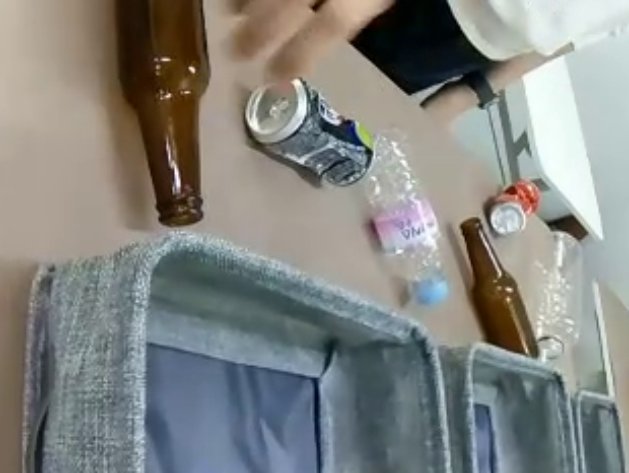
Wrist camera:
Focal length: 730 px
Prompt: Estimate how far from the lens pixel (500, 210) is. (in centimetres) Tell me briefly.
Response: It's 95.0 centimetres away.

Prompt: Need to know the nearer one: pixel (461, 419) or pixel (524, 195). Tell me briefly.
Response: The closer one is pixel (461, 419).

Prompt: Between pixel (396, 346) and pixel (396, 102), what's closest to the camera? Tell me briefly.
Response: Pixel (396, 346).

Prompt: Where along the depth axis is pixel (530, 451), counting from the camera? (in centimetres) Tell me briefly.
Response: Pixel (530, 451) sits about 76.1 centimetres away.

